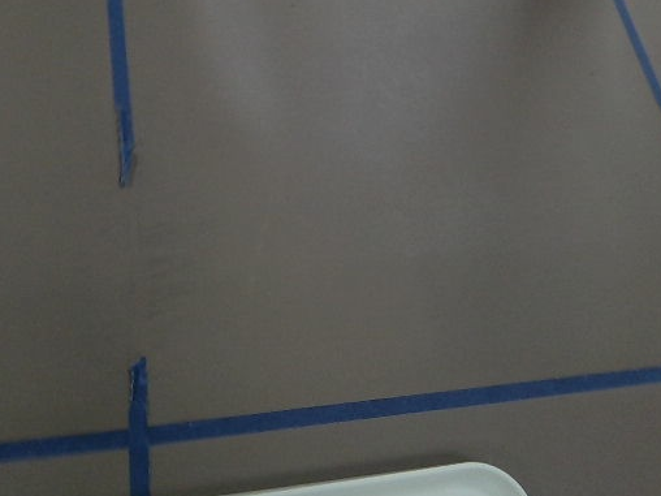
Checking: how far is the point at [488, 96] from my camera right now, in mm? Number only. 433
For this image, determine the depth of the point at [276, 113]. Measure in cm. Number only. 39.0
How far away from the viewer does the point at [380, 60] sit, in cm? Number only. 42.6
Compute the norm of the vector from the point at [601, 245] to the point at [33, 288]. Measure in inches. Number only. 13.7
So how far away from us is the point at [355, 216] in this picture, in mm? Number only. 373
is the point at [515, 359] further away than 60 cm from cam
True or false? false
